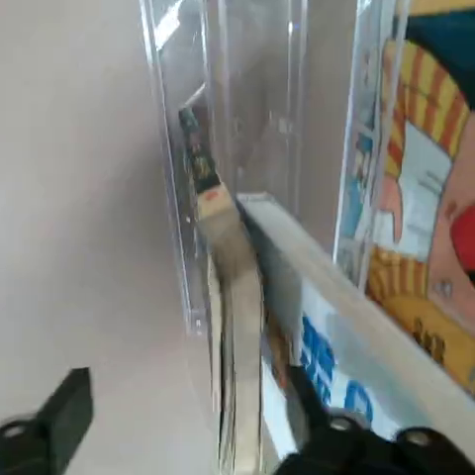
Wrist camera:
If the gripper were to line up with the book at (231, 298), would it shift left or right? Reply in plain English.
With respect to the fingers, the book at (231, 298) is located on the right.
